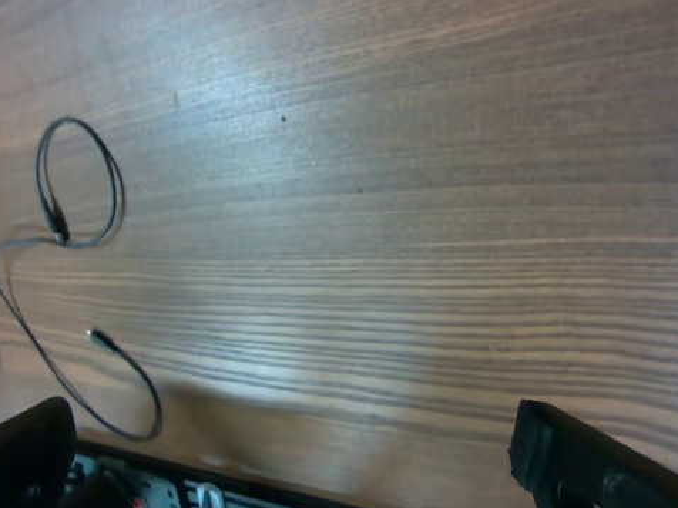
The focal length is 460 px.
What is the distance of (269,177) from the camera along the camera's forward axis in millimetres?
342

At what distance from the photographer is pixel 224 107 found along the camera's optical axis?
0.340m

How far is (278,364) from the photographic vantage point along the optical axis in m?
0.390

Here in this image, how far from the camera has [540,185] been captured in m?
0.276

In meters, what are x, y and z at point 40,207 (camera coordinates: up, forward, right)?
(0.049, 0.455, -0.311)

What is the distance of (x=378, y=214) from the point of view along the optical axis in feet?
1.043

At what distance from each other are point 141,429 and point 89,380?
0.085m

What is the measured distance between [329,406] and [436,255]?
0.160m

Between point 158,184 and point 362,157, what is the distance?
0.186 metres

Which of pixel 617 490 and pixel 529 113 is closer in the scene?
pixel 617 490

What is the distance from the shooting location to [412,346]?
13.25 inches

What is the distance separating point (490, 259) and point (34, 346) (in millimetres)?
532

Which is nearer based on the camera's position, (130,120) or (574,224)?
(574,224)

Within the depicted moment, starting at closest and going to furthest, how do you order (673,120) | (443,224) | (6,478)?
(6,478), (673,120), (443,224)

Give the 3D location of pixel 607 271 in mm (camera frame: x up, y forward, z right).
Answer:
(-10, 275, 153)

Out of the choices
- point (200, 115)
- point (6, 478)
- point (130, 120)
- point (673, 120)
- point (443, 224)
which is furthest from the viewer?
point (130, 120)

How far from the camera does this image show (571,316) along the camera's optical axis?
290mm

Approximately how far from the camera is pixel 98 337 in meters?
0.476

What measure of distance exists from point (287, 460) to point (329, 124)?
0.974 feet

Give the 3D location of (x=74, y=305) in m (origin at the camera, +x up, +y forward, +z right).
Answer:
(-0.056, 0.477, -0.286)

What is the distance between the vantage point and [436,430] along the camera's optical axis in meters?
0.348

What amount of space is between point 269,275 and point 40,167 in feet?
0.905

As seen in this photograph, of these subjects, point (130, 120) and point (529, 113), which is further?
point (130, 120)
